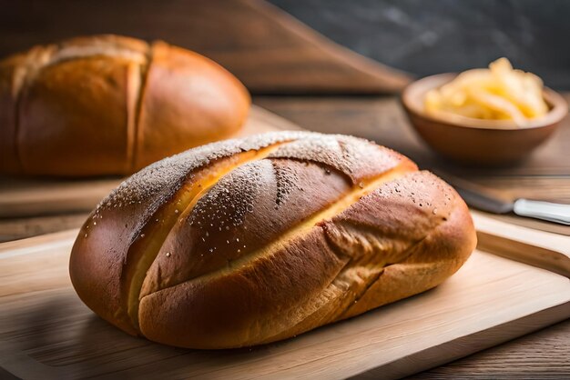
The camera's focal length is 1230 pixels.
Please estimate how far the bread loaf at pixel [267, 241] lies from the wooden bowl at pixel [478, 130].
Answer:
~32.0 centimeters
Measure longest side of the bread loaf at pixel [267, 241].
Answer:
~22.2 centimeters
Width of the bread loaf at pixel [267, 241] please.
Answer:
~11.3 centimeters
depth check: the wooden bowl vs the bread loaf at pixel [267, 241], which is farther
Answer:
the wooden bowl
